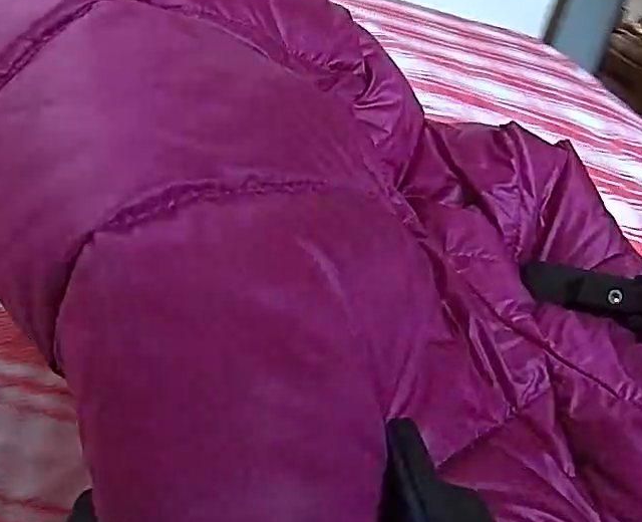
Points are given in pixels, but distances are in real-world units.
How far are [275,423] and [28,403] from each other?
0.166 m

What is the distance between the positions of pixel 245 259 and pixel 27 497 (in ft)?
0.463

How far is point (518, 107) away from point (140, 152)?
29.51 inches

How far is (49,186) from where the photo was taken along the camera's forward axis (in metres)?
0.126

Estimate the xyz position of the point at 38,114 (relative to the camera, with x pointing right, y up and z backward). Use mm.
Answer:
(-67, 35, -134)

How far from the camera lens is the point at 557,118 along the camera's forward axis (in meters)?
0.816

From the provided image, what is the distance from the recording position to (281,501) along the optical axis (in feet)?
0.307

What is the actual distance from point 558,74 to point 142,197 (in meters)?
1.102

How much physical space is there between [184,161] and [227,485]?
72 millimetres

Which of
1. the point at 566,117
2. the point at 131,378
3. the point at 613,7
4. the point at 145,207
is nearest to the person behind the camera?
the point at 131,378

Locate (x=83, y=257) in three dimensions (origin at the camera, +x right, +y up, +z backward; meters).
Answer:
(-0.047, 0.001, -0.117)

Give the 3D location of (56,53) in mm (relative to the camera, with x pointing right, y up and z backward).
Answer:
(-67, 54, -143)

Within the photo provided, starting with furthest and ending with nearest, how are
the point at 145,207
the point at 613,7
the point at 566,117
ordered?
the point at 613,7 > the point at 566,117 > the point at 145,207

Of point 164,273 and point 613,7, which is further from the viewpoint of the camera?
point 613,7

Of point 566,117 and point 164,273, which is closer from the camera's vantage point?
point 164,273

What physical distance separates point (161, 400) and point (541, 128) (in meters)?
0.749

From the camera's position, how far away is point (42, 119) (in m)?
0.133

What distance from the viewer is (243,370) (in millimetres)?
106

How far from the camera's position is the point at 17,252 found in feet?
0.408

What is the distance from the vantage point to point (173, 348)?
105mm

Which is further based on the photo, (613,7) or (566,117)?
(613,7)

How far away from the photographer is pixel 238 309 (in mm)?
113

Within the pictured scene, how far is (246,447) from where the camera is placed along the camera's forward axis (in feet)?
0.319
